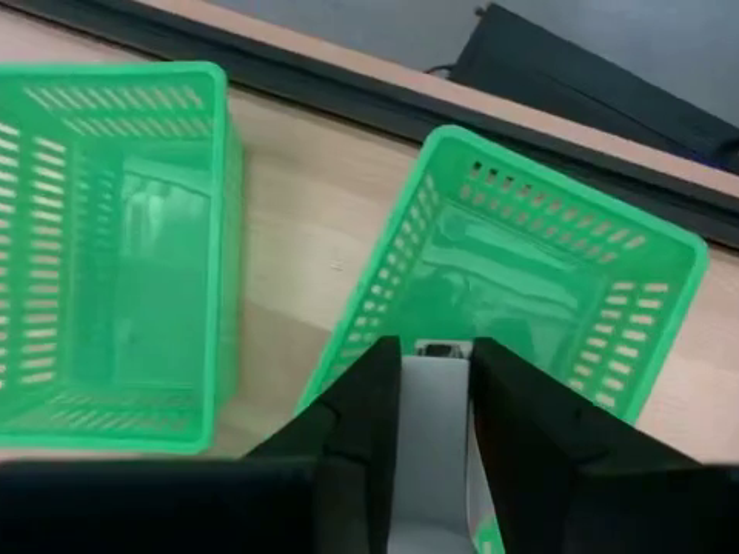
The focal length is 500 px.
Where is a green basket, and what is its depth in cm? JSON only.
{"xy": [550, 293], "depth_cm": 24.1}
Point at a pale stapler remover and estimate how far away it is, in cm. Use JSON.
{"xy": [430, 439], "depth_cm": 9.1}
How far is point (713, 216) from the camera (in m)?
0.23
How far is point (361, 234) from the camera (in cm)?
24.6
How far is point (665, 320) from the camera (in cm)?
19.6
